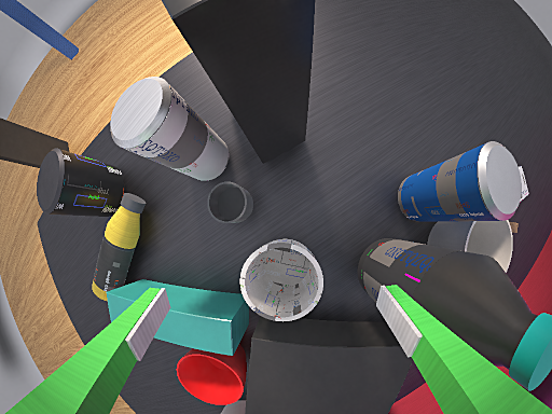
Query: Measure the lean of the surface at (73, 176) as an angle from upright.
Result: Roughly 0 deg
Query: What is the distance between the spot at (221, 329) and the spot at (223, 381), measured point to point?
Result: Roughly 0.120m
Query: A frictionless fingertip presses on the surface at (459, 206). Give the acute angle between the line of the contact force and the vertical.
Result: Roughly 90 deg
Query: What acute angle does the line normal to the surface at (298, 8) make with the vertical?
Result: Roughly 90 deg
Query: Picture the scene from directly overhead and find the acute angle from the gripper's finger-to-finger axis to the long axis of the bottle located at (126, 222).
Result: Roughly 62 deg
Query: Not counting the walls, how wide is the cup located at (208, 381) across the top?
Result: Roughly 0.070m
